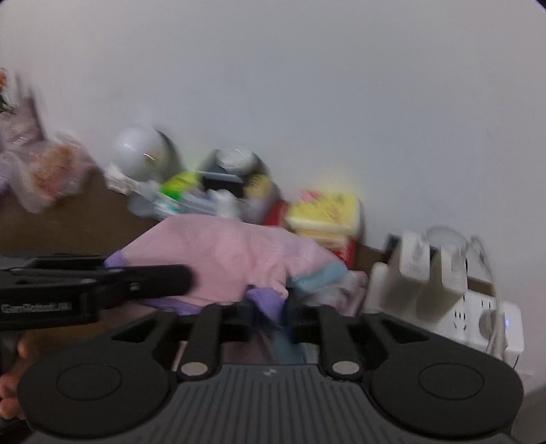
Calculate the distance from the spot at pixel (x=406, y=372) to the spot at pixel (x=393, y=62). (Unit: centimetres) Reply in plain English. About 22.8 cm.
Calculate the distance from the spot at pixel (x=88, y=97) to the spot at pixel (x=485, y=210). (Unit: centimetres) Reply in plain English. About 64.2 cm.
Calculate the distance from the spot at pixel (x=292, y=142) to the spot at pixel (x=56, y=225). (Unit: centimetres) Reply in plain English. About 49.4 cm.
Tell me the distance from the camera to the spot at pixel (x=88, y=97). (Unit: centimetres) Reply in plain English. Around 36.4 cm.
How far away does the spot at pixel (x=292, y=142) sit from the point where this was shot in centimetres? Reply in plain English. I'd estimate 27.1 cm.
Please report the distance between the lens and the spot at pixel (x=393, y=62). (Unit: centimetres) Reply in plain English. Its depth is about 17.6 cm.
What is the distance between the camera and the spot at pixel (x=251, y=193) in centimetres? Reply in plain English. Close to 30.3 cm.
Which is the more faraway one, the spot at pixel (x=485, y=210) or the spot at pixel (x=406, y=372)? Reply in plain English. Probably the spot at pixel (x=485, y=210).
